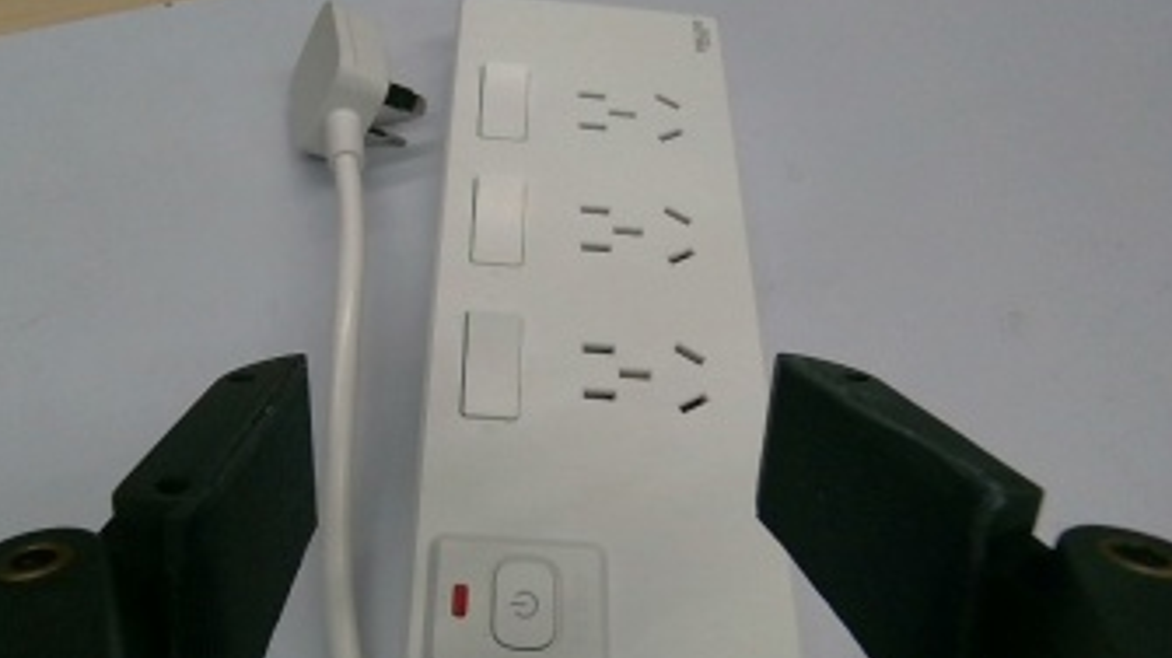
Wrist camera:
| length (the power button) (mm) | 18 |
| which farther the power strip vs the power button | power strip |
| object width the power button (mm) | 13 |
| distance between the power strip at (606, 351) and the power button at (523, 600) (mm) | 66 |
